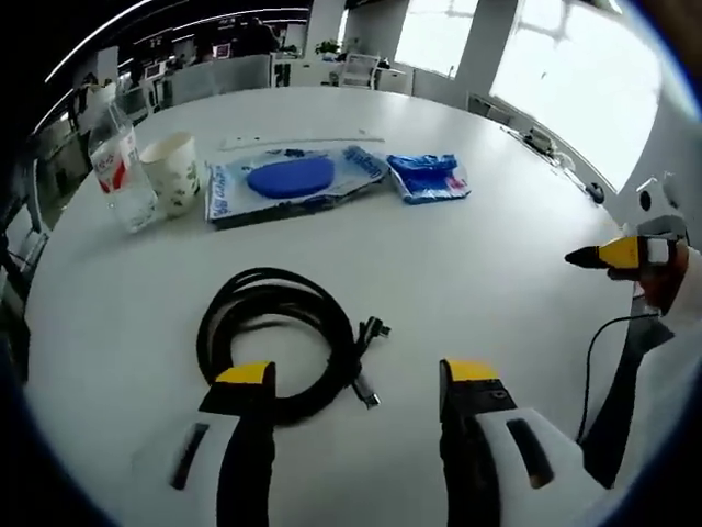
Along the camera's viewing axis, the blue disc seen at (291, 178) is 247 mm out.
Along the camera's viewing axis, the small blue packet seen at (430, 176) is 303 mm out.
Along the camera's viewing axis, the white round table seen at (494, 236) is 265 mm out.
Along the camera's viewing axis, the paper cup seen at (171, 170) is 155 mm out.
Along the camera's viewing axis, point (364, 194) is 266 mm out.
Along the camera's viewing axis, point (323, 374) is 130 mm out.
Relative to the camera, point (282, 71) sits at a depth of 2024 mm.
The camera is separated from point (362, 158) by 281 mm.
